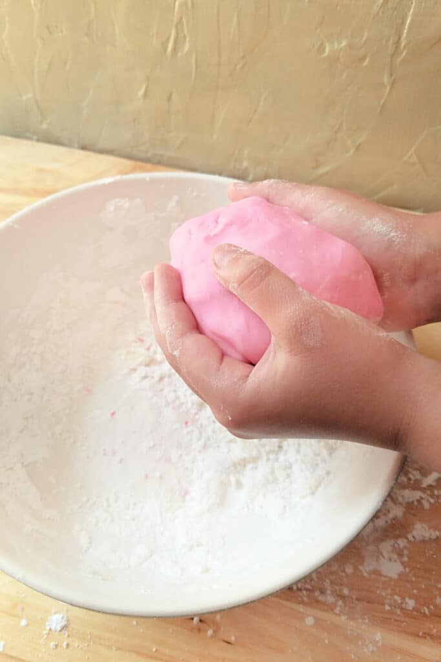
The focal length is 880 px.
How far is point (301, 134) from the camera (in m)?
0.575
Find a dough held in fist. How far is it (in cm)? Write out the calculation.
Position in the image: (277, 247)
Edges: (172, 263), (372, 275)
Apparent span = √((372 − 172)² + (275 − 263)²) = 200 px
Real span ≈ 10.5 cm
Distance = focal length × real span ÷ apparent span = 880 × 10.5 ÷ 200 = 46.2 cm
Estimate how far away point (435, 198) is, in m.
0.592
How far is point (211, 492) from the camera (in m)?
0.498
